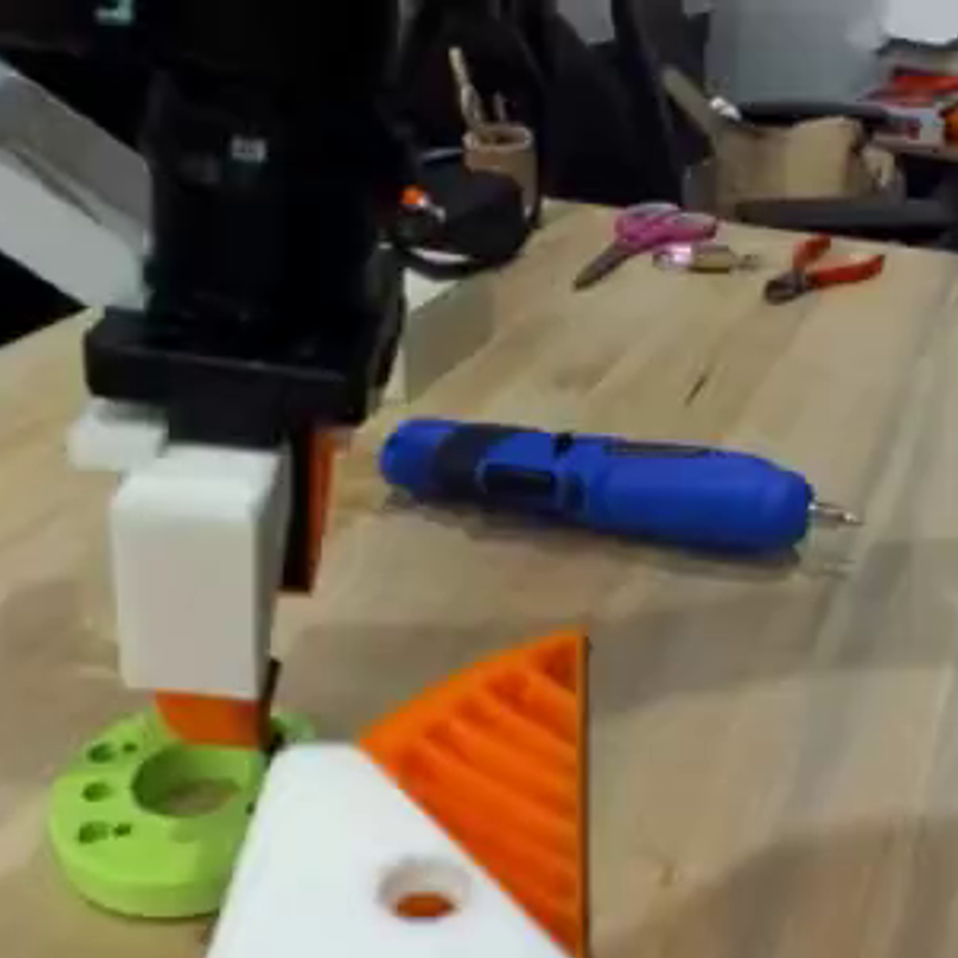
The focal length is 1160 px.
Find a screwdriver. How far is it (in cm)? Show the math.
Pixel: (685, 494)
Opposite edges: (385, 445), (856, 524)
Span in pixels = sqrt((856 - 385)**2 + (524 - 445)**2) = 478 px
Physical span ~ 23.1 cm
Distance from the camera = focal length * physical span / span in pixels = 1160 * 23.1 / 478 = 56.1 cm
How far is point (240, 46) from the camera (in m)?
0.249
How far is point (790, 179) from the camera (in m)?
1.607
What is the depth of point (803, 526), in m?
0.516
